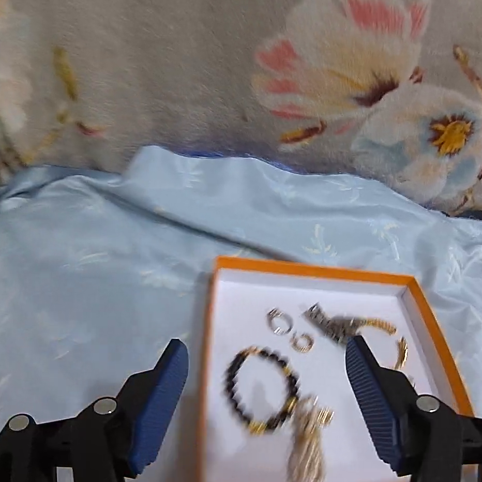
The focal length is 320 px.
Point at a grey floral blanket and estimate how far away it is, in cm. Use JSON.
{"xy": [317, 53], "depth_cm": 27.5}
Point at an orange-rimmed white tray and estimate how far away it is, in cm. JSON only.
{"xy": [368, 457], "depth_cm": 18.8}
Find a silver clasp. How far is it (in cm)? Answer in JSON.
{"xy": [330, 324], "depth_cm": 27.5}
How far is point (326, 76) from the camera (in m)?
0.295
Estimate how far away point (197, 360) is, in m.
0.232
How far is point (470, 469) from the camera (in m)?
0.177
